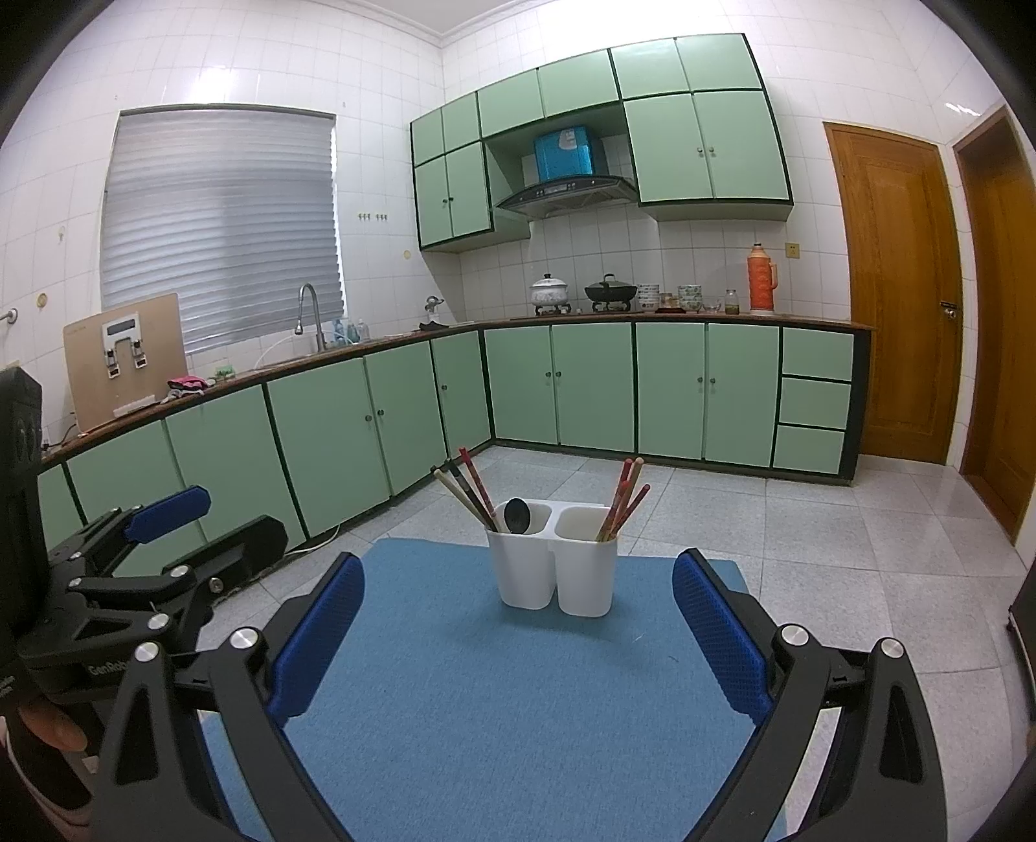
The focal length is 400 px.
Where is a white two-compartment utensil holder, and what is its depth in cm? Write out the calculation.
Pixel: (559, 550)
Opposite edges: (491, 550), (615, 563)
Size in the image = √((615 - 491)² + (563 - 550)²) = 125 px
Actual size ≈ 14.1 cm
Distance = focal length × actual size / size in the image = 400 × 14.1 / 125 = 45.1 cm
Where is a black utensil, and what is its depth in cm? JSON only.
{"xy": [516, 513], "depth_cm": 48.1}
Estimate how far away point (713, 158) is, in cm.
137.4
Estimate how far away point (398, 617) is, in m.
0.469
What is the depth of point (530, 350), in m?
2.206
